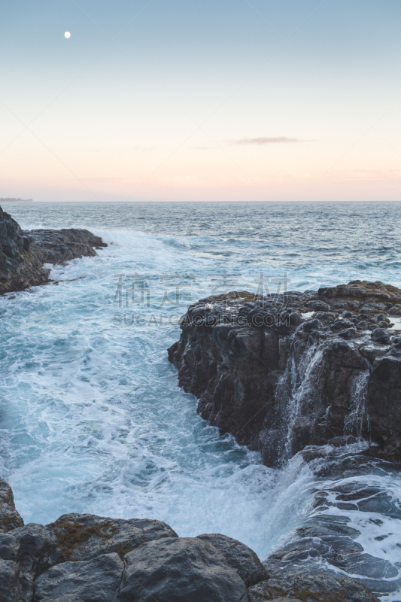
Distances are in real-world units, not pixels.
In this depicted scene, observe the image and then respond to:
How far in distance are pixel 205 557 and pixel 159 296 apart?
1526cm

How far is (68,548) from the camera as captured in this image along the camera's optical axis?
12.0 ft

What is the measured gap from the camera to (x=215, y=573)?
298 centimetres

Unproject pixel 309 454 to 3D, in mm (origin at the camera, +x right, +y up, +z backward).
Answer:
(1957, -2760, -6805)

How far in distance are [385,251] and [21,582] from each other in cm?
2960

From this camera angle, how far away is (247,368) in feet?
27.4

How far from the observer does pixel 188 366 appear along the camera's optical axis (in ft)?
35.1

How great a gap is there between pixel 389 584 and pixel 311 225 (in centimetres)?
5219

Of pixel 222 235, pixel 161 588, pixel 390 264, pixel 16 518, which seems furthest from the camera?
pixel 222 235

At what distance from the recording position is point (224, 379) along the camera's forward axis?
29.0 ft

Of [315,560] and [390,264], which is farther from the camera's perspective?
[390,264]

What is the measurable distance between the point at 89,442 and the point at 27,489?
5.20 ft

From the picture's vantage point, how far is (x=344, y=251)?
2853 centimetres

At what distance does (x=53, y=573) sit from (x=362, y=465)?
4862 millimetres

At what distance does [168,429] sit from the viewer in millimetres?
8820

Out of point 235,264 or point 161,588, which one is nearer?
point 161,588

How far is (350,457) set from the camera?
6371 mm

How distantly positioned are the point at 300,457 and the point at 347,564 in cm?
255

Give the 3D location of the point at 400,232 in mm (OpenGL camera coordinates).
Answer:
(21630, 7359, -41000)

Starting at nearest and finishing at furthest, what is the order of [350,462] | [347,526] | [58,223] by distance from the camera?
[347,526]
[350,462]
[58,223]

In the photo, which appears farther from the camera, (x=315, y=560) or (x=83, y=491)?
(x=83, y=491)

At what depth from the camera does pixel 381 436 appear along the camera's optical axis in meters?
6.40

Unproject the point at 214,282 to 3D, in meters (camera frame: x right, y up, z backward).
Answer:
(0.76, 0.98, -20.25)
